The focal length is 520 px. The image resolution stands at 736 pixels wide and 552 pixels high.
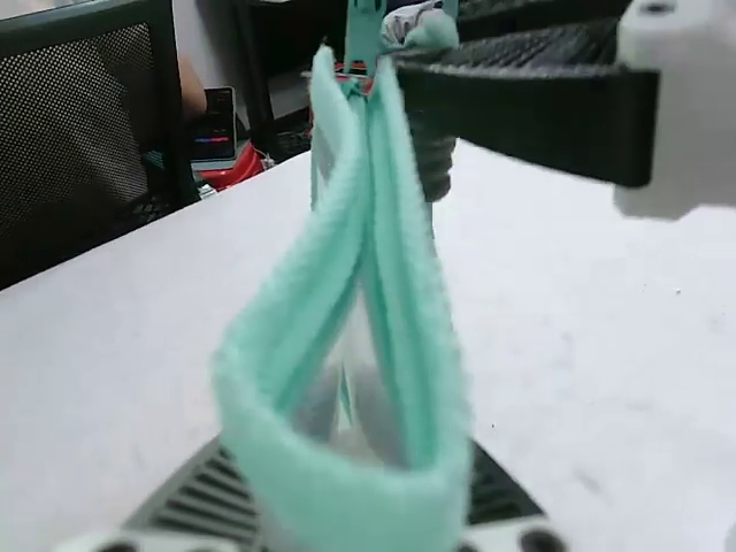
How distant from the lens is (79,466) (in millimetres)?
295

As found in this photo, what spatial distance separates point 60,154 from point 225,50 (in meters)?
1.465

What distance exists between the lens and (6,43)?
1.686 feet

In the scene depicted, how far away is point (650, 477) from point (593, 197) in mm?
299

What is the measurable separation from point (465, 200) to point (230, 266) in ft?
0.764

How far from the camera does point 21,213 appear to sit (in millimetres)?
610

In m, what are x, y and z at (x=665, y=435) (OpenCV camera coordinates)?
(0.155, 0.082, 0.273)

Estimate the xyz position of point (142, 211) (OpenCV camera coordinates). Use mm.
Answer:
(-313, -93, 719)

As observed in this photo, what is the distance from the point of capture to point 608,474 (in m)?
0.259

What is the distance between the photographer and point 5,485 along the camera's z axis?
0.288m

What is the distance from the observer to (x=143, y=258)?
1.521ft

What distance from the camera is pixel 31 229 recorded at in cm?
62.9

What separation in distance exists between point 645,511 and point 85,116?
0.645 m

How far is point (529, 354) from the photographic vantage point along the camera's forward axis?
0.333m

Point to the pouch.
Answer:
[368,345]

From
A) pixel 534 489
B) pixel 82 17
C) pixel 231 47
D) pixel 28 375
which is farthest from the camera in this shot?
pixel 231 47

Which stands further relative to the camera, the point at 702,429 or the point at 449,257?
the point at 449,257

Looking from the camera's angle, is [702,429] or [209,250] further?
[209,250]
